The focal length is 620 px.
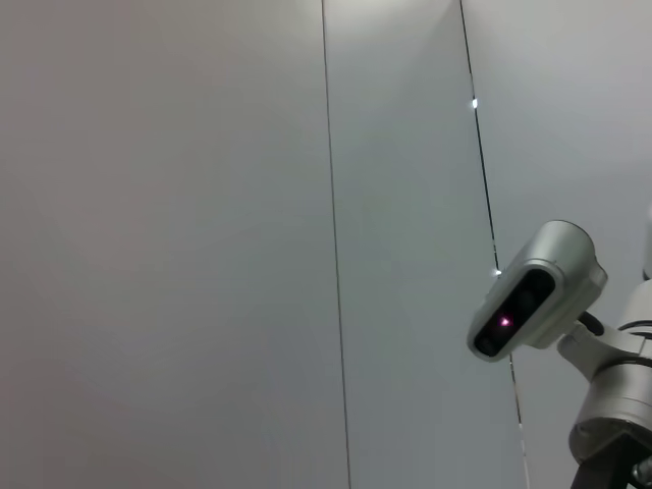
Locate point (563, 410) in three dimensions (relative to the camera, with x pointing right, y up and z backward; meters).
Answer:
(0.353, -0.236, -0.905)

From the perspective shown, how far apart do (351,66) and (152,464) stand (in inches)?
23.25

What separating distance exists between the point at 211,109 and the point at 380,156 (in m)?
0.29

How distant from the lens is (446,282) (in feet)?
2.95

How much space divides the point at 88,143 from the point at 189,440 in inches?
10.66

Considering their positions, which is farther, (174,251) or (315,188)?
(315,188)

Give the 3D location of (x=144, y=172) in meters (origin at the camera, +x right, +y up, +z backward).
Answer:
(-0.161, 0.069, -0.572)

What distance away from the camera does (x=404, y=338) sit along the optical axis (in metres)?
0.80

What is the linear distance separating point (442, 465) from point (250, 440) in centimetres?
31.5

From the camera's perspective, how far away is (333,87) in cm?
83.0

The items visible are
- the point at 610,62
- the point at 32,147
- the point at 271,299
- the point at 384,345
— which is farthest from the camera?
the point at 610,62

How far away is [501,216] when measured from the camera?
3.321 feet

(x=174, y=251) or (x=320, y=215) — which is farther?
(x=320, y=215)

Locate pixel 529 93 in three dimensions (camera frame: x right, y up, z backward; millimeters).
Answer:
(342, 251, -1019)

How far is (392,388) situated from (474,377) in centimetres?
18.7

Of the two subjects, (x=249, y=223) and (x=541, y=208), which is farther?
(x=541, y=208)

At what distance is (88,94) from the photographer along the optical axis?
1.804 feet

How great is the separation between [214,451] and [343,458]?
0.17m

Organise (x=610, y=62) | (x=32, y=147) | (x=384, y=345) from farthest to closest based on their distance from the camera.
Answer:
(x=610, y=62)
(x=384, y=345)
(x=32, y=147)

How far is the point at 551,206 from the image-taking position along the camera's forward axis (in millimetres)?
971

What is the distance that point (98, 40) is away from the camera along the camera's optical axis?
0.57m

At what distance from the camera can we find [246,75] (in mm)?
707

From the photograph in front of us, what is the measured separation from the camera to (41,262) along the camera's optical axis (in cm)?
48.3
